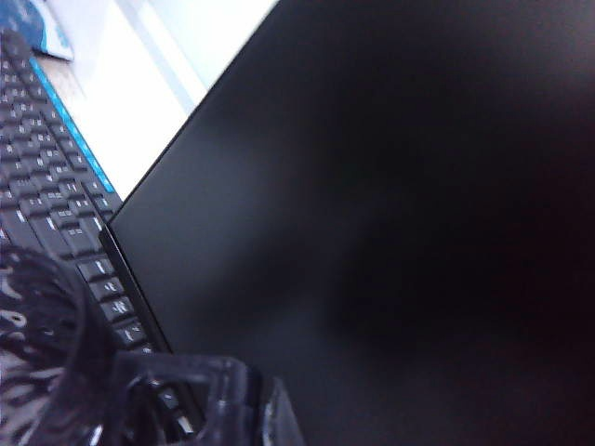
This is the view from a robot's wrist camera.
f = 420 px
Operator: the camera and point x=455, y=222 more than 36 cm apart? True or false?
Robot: false
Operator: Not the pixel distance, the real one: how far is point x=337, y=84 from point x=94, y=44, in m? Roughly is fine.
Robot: about 0.51 m
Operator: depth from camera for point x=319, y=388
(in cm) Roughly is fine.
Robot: about 21 cm
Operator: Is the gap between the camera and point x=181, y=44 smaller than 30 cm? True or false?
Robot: false
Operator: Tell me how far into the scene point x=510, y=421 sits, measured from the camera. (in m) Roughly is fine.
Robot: about 0.16 m
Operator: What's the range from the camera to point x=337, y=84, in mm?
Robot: about 191 mm
